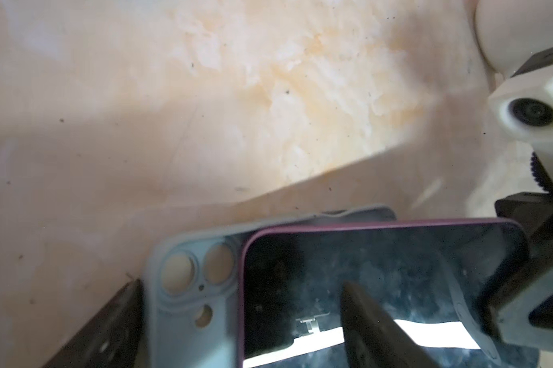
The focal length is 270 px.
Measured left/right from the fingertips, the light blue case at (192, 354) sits 1.8 centimeters left.
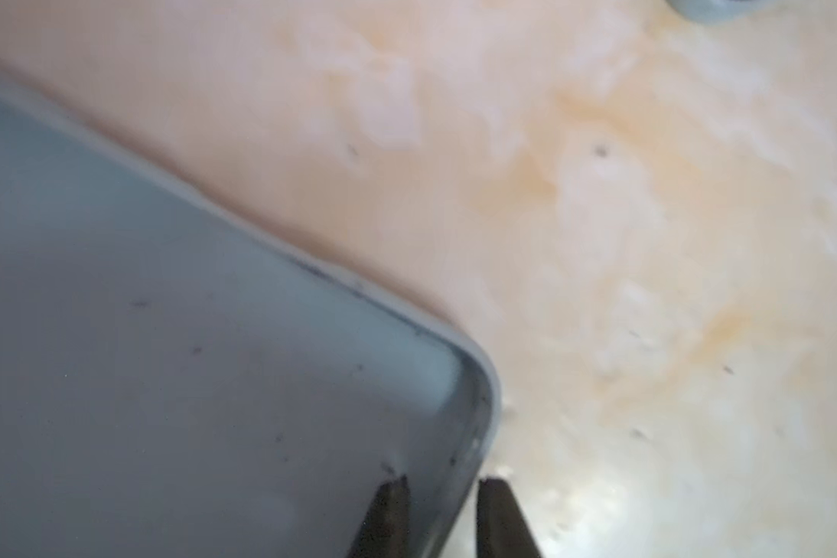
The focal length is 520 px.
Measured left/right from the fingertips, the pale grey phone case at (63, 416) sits 6.1 centimeters left.
